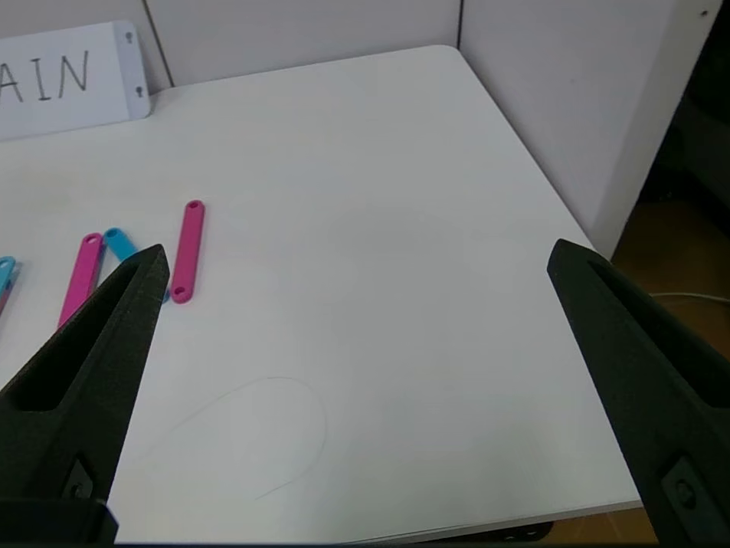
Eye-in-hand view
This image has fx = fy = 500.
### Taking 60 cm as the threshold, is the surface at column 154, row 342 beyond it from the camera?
no

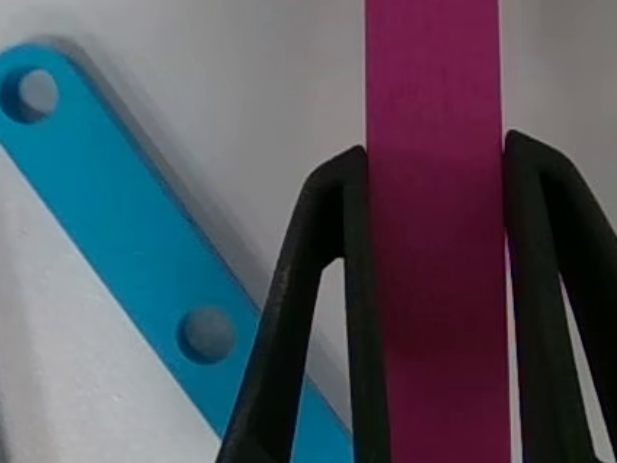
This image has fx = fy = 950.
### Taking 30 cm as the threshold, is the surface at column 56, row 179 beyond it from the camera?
no

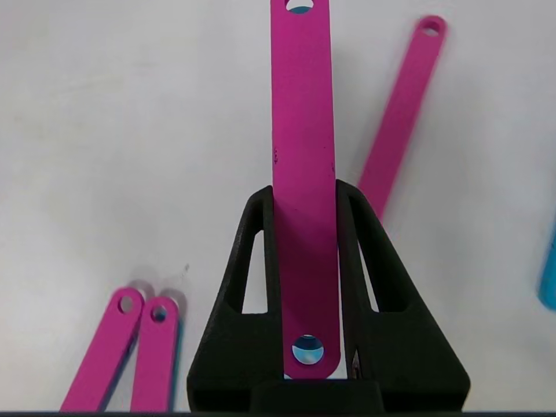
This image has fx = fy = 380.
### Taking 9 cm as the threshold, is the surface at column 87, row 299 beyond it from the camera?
yes

